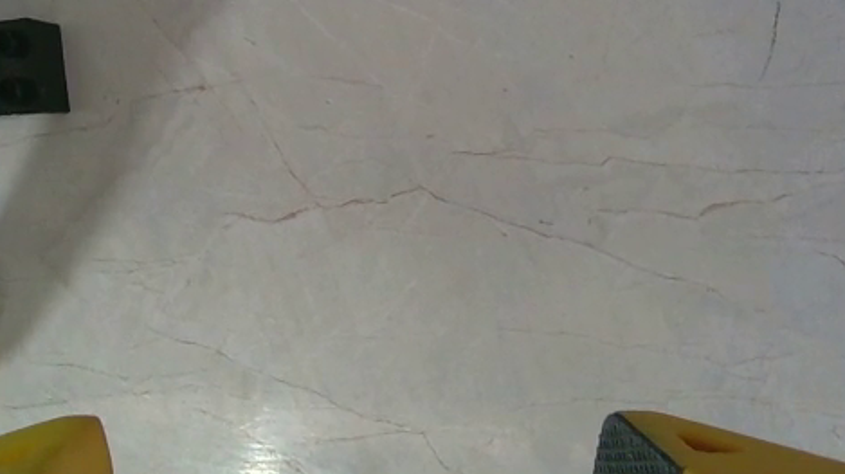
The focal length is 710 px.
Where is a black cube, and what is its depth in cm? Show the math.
Location: (9, 71)
Edge pixels: (0, 23), (11, 114)
Span in the image = √((11 - 0)² + (114 - 23)²) = 92 px
Real span ≈ 3.0 cm
Depth = focal length × real span / span in the image = 710 × 3.0 / 92 = 23.2 cm
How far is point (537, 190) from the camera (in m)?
0.234
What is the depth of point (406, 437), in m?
0.250
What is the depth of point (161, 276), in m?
0.255
